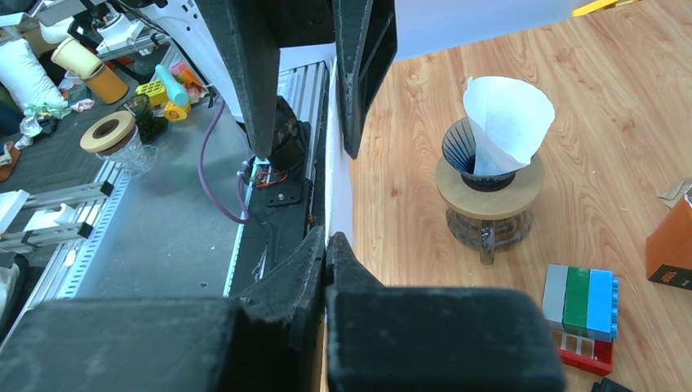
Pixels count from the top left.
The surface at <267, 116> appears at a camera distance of 7.6 in.
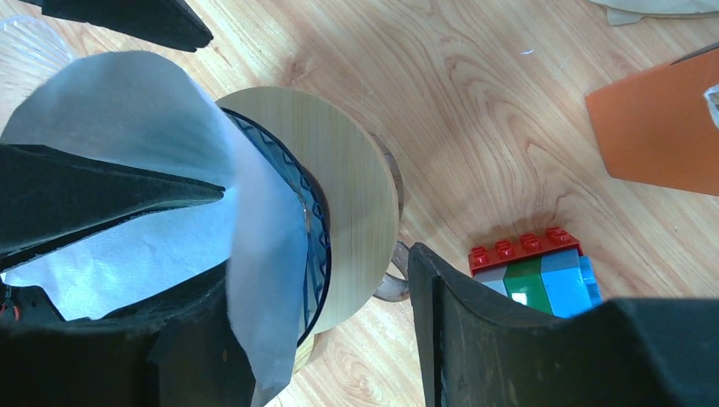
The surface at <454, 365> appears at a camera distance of 2.9 in.
